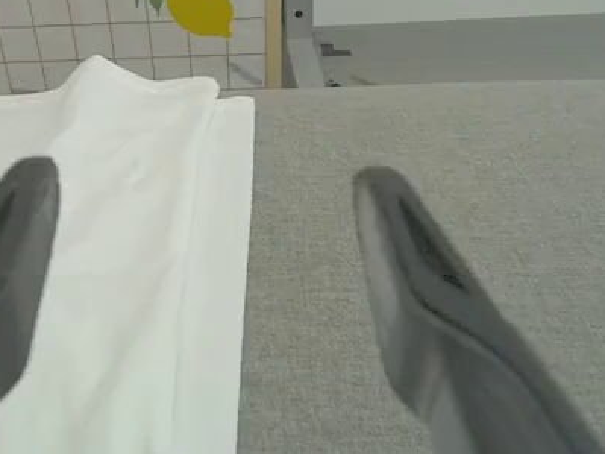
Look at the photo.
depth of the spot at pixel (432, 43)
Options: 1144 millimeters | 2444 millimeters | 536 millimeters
1144 millimeters
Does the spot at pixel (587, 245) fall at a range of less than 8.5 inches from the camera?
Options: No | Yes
No
